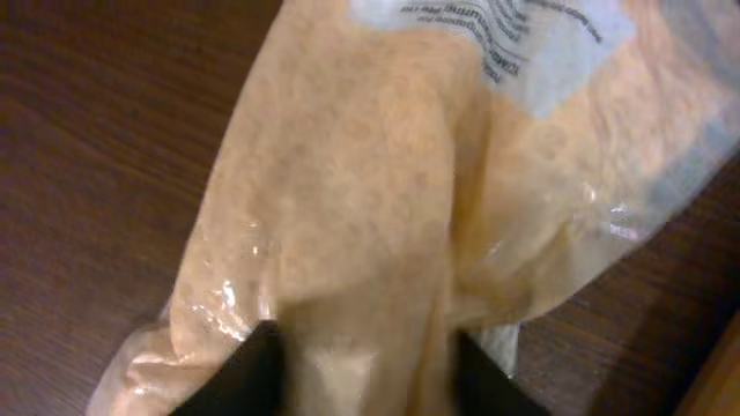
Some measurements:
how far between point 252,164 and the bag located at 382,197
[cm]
4.2
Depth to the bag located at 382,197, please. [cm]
9.7
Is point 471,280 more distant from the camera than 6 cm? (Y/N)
Y
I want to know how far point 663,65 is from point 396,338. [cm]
10.4
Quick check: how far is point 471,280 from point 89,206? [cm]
13.2
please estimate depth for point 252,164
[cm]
11.2
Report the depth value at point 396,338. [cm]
8.7
